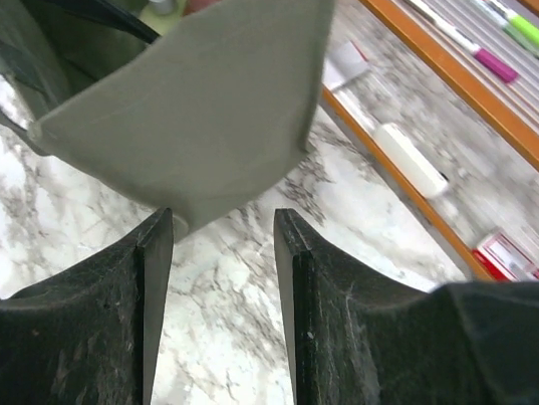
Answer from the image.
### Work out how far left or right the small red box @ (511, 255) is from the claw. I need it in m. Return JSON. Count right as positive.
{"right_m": 0.298}

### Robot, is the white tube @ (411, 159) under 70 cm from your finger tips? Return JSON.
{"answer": true}

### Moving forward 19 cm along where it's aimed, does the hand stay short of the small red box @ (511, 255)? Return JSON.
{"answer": false}

